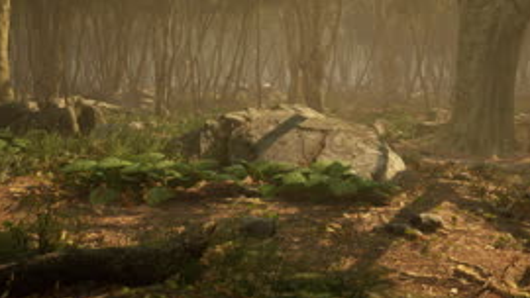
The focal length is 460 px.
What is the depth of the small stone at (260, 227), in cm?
420.3
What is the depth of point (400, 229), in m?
4.627
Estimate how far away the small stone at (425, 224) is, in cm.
487.1
